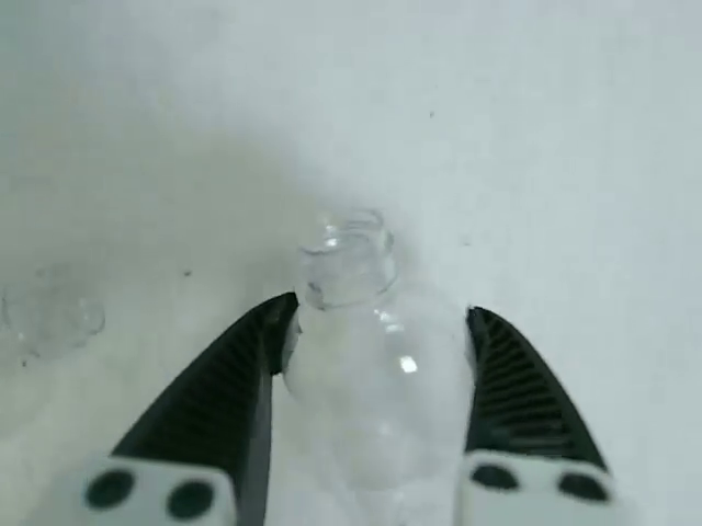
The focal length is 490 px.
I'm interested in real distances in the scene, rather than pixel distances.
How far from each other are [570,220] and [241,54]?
0.337 feet

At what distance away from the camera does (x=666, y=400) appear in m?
0.166

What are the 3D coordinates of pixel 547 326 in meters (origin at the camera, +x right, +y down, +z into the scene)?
(0.058, 0.020, 0.155)

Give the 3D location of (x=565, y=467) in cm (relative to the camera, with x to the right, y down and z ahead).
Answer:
(3.3, 3.3, 8.0)

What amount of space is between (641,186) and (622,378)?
0.062 metres

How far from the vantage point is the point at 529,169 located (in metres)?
0.141

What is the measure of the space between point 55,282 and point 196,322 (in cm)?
3.9

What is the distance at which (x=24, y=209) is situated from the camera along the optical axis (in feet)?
0.432

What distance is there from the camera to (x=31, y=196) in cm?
13.1

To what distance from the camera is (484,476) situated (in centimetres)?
7.8

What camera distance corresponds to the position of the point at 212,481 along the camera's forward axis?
7.5 centimetres

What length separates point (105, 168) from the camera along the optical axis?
13.1cm

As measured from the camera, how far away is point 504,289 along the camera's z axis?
0.150m

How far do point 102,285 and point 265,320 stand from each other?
52mm

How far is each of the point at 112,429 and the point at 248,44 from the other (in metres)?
0.118

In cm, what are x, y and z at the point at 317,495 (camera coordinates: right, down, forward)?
(-1.4, 7.6, 16.1)

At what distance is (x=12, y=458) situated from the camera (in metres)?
0.148

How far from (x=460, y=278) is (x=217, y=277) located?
0.233 ft
